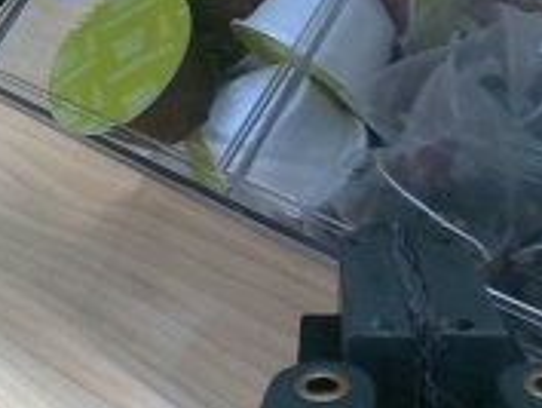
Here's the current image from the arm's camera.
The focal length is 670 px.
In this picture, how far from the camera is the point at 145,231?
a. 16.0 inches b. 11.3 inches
b
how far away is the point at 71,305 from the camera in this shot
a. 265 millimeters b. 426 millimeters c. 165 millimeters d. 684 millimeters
a
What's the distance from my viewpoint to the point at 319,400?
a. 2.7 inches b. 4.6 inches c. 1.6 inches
a
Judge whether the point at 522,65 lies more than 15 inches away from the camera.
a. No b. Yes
a
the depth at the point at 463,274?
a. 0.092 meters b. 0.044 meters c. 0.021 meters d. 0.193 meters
a
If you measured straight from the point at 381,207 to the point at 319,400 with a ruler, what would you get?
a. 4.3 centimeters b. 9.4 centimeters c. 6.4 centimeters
b
